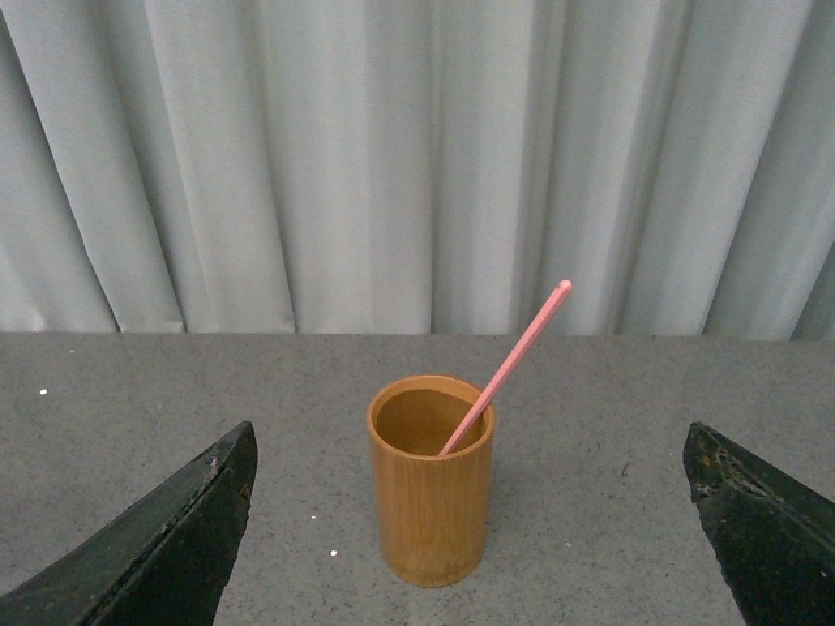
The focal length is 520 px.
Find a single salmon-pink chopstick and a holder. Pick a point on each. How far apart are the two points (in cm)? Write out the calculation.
Single salmon-pink chopstick: pixel (509, 367), depth ~ 31.8 cm
Holder: pixel (431, 496), depth ~ 31.6 cm
Difference in the image plane ~ 9.2 cm
Depth difference = 31.8 - 31.6 = 0.2 cm
Straight-line distance = sqrt(difference in the image plane**2 + depth difference**2) = sqrt(9.2**2 + 0.2**2) = 9.2 cm
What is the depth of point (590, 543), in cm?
39.7
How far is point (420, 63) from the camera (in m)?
0.503
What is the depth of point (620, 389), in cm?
55.9
